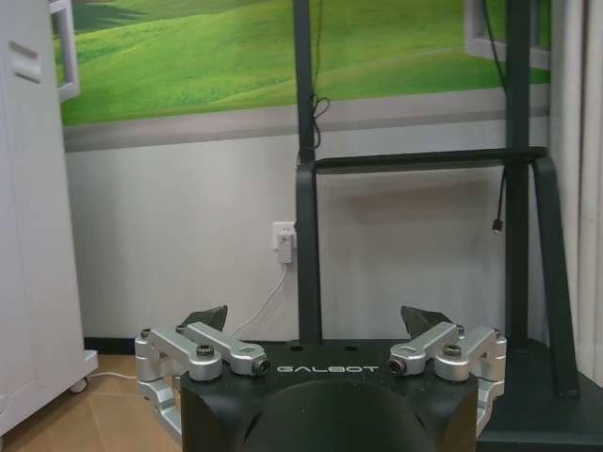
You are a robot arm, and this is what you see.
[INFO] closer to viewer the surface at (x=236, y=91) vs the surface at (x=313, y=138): the surface at (x=313, y=138)
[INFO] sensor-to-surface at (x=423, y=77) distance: 1018 mm
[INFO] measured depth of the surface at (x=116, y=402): 960 mm
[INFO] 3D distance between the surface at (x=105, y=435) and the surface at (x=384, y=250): 839 mm
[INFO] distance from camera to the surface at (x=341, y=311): 1119 mm
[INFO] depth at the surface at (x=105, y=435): 830 mm
